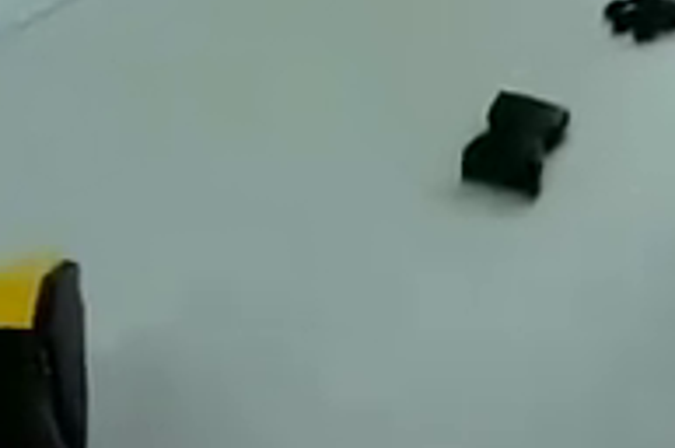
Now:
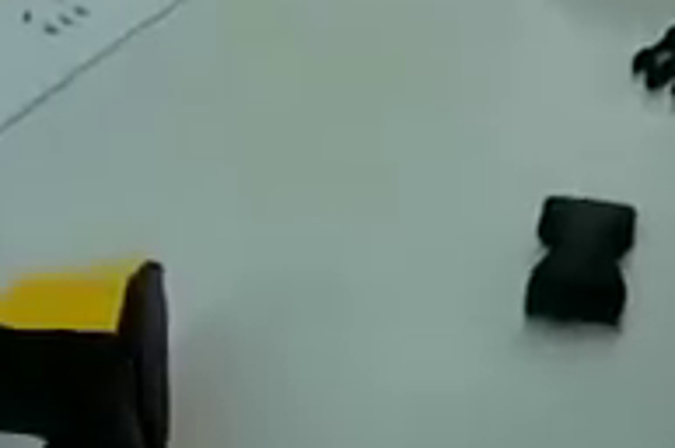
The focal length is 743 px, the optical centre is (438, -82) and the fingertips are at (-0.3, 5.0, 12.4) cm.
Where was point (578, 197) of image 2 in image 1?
[532, 99]
